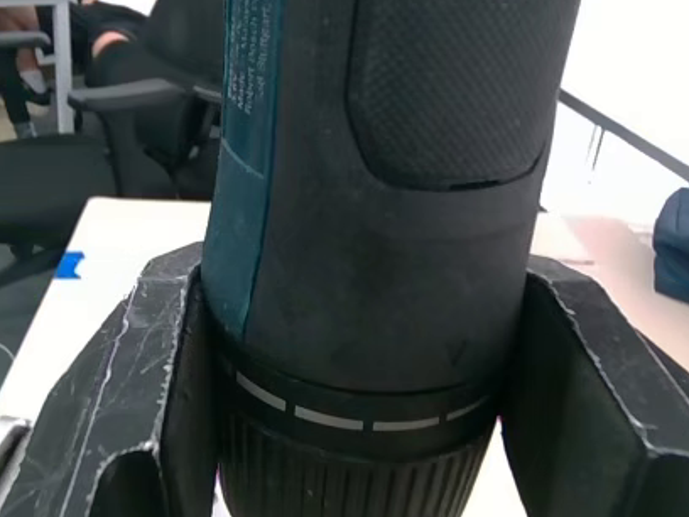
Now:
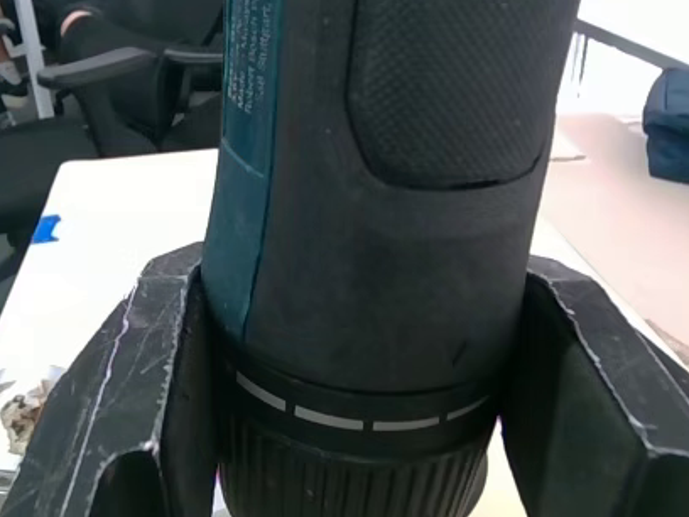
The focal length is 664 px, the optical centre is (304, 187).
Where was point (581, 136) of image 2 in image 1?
[592, 239]
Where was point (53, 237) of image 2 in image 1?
[76, 274]
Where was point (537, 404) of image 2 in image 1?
on the gripper
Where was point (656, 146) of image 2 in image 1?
[663, 263]
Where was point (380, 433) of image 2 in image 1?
on the gripper
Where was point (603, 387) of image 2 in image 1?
on the gripper
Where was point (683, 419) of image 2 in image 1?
on the gripper
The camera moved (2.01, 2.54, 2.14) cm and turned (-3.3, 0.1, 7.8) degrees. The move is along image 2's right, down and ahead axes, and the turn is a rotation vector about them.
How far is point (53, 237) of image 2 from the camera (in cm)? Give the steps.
In image 1: (76, 274)
Lens distortion: small
Corrected for the turn = (76, 274) rotated by (3.3, -0.1, -7.8) degrees = (88, 265)
Disparity in x = 88 - 53 = 35 px
Pixels from centre = 88 - 304 = -216 px
Depth = (focal length * move right - pixels from centre * move ahead) / disparity = (664 * 2.01 - (-216) * 2.14) / 35 = (1334.64 - (-462.24)) / 35 = 1796.88 / 35 = 51.3 cm
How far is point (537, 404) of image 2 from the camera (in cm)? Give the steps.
In image 1: it moves with the camera, so can't triangulate
Estimated depth: about 7.4 cm
